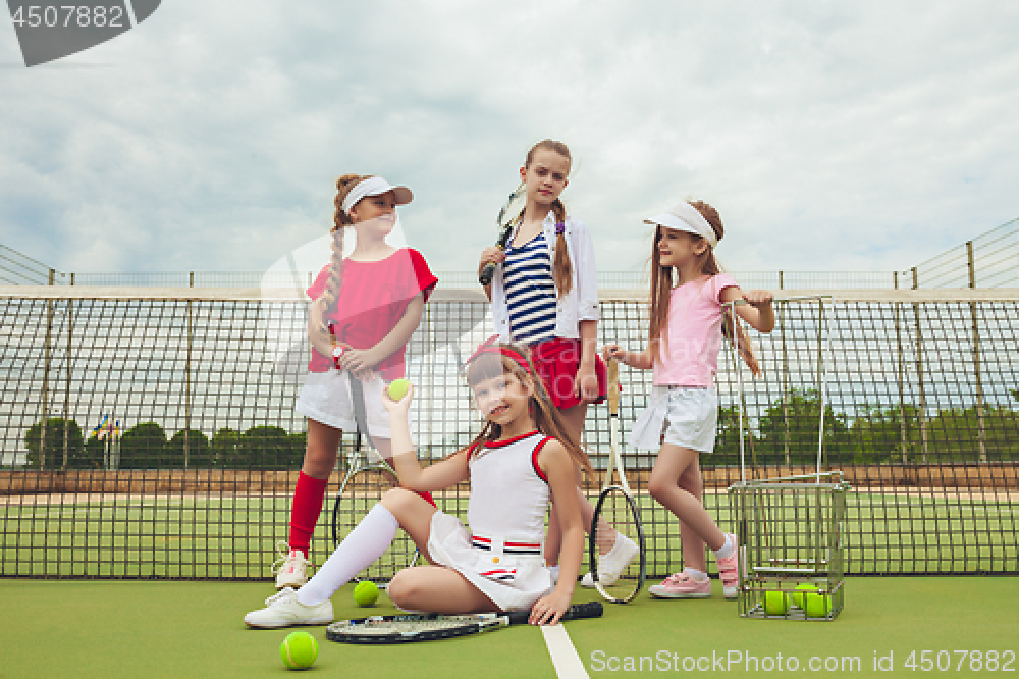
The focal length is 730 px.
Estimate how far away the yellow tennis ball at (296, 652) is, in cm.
188.3
